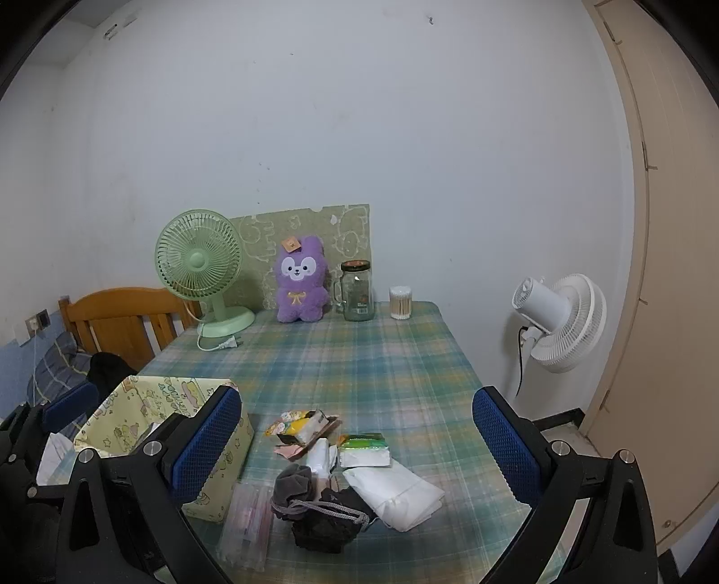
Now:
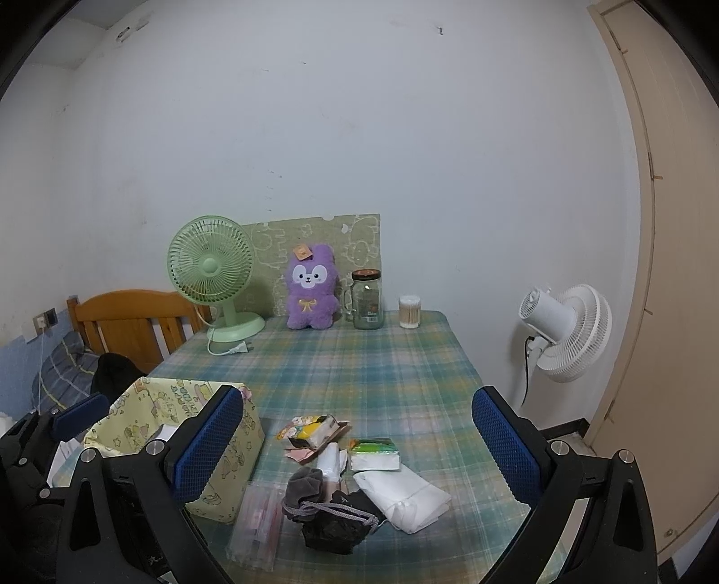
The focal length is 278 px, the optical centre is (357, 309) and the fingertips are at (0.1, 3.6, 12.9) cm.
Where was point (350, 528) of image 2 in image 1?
[341, 527]
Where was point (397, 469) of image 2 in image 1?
[387, 465]
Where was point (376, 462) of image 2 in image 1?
[366, 458]
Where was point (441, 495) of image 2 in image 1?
[434, 491]
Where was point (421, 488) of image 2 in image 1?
[413, 485]
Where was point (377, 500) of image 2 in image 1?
[368, 497]
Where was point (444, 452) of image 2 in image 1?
[437, 446]
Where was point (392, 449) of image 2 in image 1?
[382, 444]
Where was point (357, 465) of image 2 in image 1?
[346, 462]
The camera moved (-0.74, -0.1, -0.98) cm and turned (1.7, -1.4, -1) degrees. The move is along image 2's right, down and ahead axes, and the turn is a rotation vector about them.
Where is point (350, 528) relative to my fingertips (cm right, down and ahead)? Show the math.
Match in image 1: (341, 527)
Lens distortion: too large to triangulate
Estimated depth ≈ 19.6 cm
Right of the camera ≈ -0.6 cm
Down from the camera ≈ 20.3 cm
Offset = (right, down, depth) - fingertips = (-0.6, 20.3, 19.6) - (0.1, 3.6, 12.9) = (-0.7, 16.7, 6.7) cm
Is that point where the fingertips would close? no
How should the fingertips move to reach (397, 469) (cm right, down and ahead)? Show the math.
Match in image 1: (387, 465)
Lens distortion: too large to triangulate
Estimated depth ≈ 25.5 cm
Right of the camera ≈ 4.1 cm
Down from the camera ≈ 16.9 cm
Offset = (right, down, depth) - fingertips = (4.1, 16.9, 25.5) - (0.1, 3.6, 12.9) = (4.0, 13.3, 12.6) cm
Is that point where the fingertips would close? no
